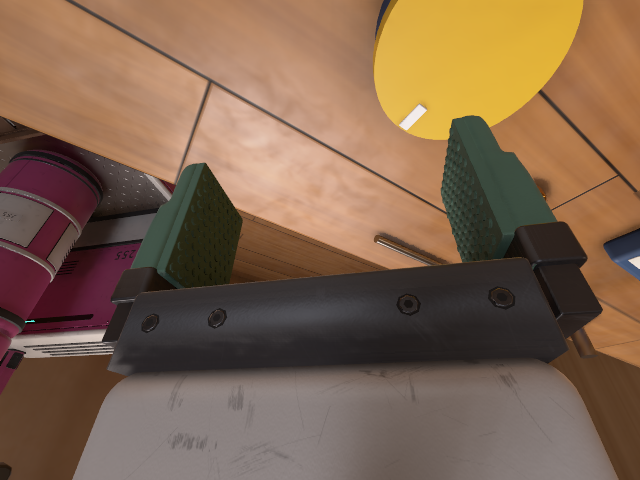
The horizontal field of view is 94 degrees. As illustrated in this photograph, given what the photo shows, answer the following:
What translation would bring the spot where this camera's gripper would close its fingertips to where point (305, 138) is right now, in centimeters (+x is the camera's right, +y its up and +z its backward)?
(-1.6, 5.6, -11.5)

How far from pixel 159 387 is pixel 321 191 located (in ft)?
0.802

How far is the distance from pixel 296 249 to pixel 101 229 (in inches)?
35.63

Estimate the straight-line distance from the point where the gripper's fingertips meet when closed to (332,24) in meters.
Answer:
0.115

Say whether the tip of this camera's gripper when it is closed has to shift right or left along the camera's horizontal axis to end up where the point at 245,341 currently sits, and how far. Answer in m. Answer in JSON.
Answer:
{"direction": "left", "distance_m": 0.020}

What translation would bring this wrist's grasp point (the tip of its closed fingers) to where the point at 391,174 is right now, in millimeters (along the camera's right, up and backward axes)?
(61, 33, -144)

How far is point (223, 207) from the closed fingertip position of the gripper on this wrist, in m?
0.048

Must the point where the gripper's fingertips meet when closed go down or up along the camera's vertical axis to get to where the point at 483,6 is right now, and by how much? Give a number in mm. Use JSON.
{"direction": "up", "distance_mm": 82}

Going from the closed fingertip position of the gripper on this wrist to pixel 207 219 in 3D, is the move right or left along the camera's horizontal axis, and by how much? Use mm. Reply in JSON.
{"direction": "left", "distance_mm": 48}

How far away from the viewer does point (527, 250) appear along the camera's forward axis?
70mm

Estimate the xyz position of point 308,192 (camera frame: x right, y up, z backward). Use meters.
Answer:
(-0.011, 0.047, -0.293)

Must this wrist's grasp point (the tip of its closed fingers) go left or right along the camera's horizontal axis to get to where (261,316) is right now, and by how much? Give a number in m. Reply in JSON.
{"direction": "left", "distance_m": 0.017}

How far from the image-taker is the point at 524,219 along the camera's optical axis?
7.5 centimetres

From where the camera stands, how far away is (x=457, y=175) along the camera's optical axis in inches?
4.17

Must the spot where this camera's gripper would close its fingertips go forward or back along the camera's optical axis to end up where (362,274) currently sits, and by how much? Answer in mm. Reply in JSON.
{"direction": "back", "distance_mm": 60}

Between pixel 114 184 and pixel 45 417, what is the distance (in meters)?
0.994

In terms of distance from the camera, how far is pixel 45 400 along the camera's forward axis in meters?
1.196

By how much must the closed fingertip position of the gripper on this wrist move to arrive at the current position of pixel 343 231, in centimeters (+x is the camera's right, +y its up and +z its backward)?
(2.3, -1.7, -21.3)

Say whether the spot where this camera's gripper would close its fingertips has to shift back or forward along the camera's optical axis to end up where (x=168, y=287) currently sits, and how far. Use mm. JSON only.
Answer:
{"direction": "back", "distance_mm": 32}

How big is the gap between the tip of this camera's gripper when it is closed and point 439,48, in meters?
0.095
